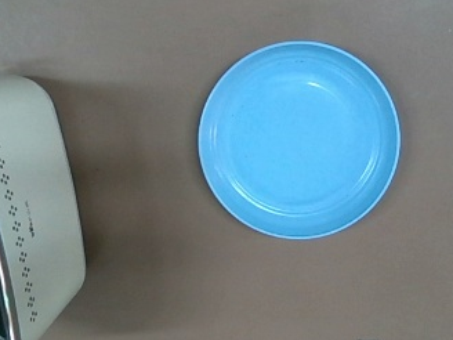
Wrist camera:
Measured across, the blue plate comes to 19.8 centimeters.
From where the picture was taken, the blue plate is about 54.3 centimeters away.
